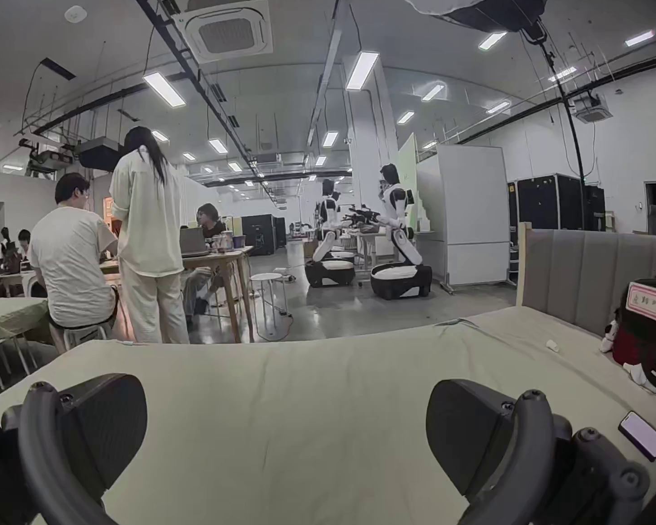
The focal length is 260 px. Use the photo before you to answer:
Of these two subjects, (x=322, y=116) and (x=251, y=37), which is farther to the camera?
(x=322, y=116)

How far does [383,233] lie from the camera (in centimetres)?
339.5

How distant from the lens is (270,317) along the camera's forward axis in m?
2.485

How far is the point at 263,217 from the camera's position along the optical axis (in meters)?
7.361

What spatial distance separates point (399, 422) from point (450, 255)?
283.5 cm

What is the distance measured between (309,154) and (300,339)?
699.3cm

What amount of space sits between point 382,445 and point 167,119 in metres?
7.837

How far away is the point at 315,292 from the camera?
3.353m

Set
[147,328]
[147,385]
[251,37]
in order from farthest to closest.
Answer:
[251,37]
[147,328]
[147,385]

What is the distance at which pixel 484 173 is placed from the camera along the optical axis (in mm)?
2719

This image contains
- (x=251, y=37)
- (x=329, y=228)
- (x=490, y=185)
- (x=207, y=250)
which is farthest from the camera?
(x=329, y=228)

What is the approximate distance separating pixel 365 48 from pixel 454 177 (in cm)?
406.3

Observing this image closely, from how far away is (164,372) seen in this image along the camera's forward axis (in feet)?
2.018

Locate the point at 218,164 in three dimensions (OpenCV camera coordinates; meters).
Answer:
(-3.396, -3.149, 7.252)

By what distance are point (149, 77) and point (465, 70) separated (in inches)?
281.00

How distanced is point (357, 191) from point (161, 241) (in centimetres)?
517.6

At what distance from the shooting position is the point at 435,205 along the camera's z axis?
313.6 centimetres

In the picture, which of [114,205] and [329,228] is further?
[329,228]

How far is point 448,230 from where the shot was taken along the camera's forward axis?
113.37 inches

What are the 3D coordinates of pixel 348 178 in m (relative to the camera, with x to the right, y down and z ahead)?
(0.662, -2.545, 7.561)

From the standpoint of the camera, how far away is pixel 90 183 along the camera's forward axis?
4.784m

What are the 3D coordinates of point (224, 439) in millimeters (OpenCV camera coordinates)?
(-190, 353, 399)

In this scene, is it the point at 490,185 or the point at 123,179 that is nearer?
the point at 123,179
